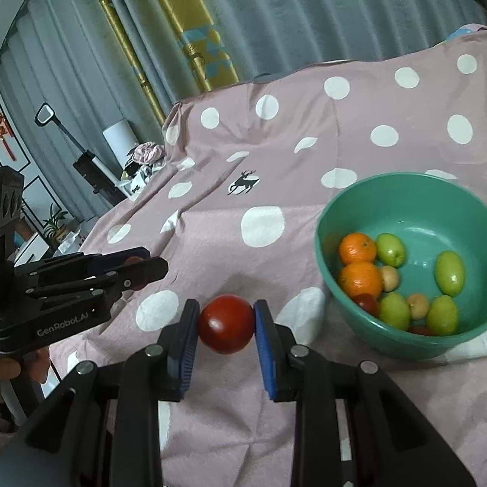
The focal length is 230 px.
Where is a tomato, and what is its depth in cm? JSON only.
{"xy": [226, 324], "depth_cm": 10.6}
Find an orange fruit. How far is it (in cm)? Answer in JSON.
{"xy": [356, 247], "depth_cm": 21.4}
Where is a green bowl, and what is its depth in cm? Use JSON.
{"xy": [421, 221], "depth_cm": 21.1}
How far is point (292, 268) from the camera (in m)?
0.251
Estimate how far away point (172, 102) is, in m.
0.961
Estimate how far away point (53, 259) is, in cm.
16.8
